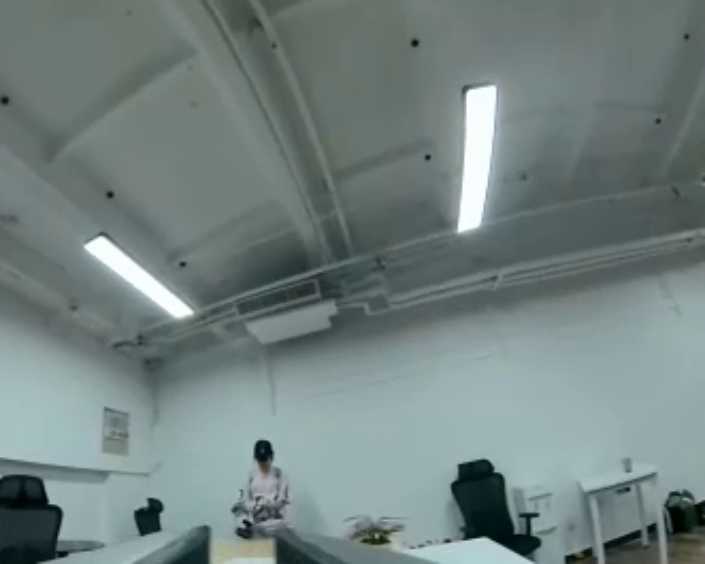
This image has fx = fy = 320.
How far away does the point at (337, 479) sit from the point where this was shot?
roughly 2.94 meters
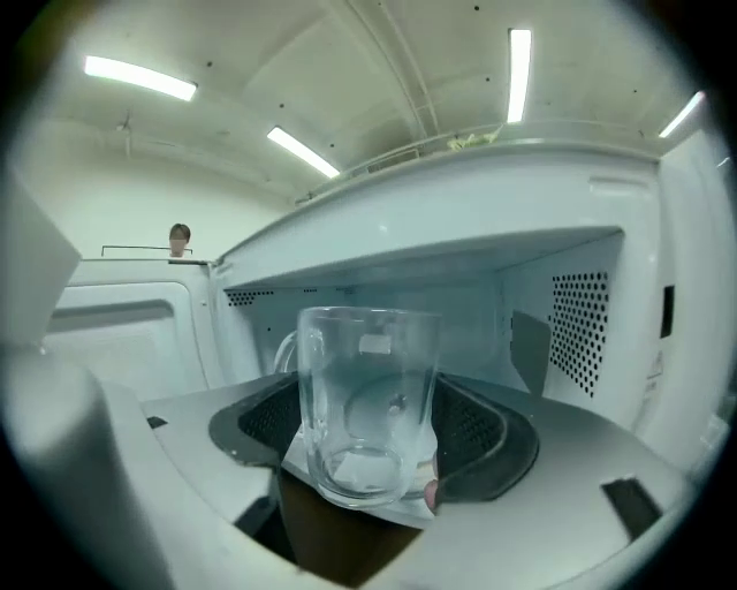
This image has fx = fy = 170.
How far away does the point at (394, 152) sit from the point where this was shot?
roughly 2.15 meters
